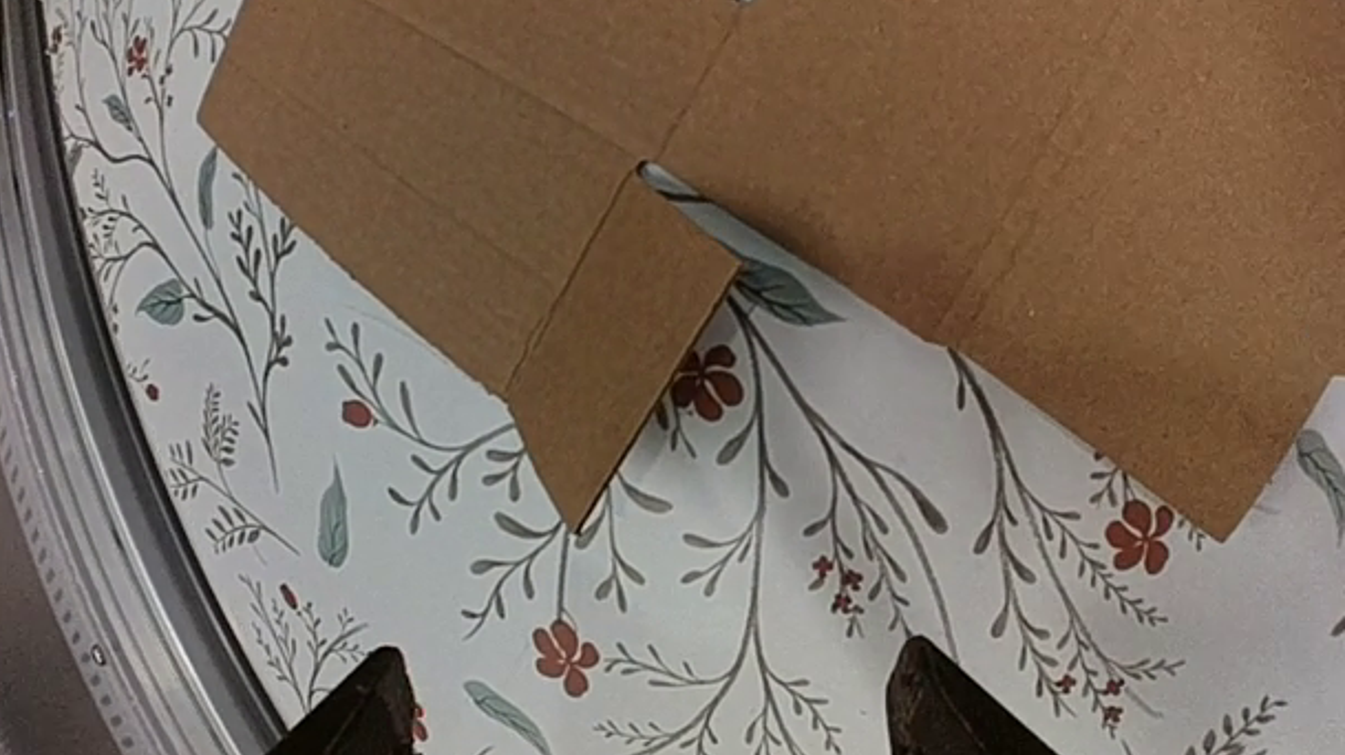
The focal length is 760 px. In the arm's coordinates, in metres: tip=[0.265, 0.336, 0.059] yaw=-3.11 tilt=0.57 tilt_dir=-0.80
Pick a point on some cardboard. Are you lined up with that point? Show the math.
Cardboard: at (1047, 82)
Where the gripper would land: (752, 563)
Offset right in the picture ≈ 0.056 m
Offset up in the picture ≈ 0.088 m
Picture right, in the arm's axes = (cos(yaw), sin(yaw)) = (cos(-3.11), sin(-3.11)) = (-1.000, -0.032)
Picture up, in the arm's axes = (-sin(yaw), cos(yaw)) = (0.032, -1.000)
Move = offset right * picture right + offset up * picture up = 0.056 * (-1.000, -0.032) + 0.088 * (0.032, -1.000) = (-0.053, -0.090) m
New position = tip + move = (0.265, 0.336) + (-0.053, -0.090) = (0.212, 0.246) m
Length of the move = sqrt((-0.053)^2 + (-0.090)^2) = 0.104 m
Lined up (within 0.02 m)? 0.104 >= 0.02, so no
